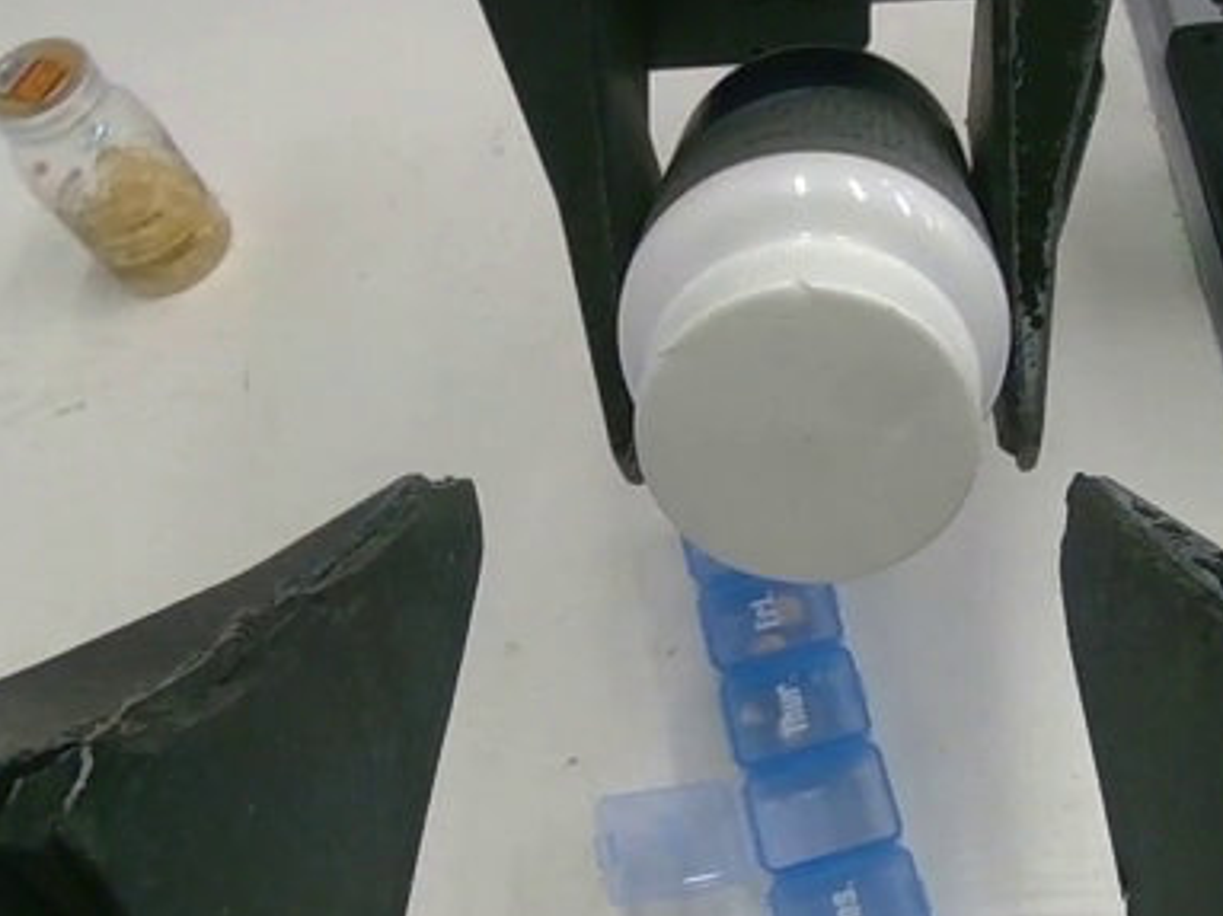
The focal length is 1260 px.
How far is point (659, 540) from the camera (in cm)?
40.4
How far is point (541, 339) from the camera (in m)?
0.45
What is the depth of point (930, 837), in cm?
34.4
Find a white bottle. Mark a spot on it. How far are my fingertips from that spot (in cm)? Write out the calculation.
Where the fingertips would meet: at (762, 509), depth ≈ 14.9 cm
White bottle: at (812, 311), depth ≈ 13.2 cm
Ahead = object depth − fingertip depth = 13.2 − 14.9 = -1.7 cm
Right of the fingertips ≈ 0.5 cm
Down from the fingertips ≈ -2.3 cm
Distance = √(ahead² + right² + down²) = √((-1.7)² + 0.5² + (-2.3)²) = 2.9 cm
